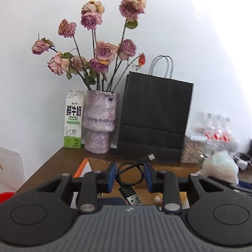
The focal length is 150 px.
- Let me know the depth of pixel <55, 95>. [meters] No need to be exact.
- 0.63 m
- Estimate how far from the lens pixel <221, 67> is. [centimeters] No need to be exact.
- 58 cm
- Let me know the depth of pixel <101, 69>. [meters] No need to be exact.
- 0.43 m
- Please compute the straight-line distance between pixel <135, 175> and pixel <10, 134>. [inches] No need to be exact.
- 31 in
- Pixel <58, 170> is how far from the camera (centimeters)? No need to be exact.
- 39 cm
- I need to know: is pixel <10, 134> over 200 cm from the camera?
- No
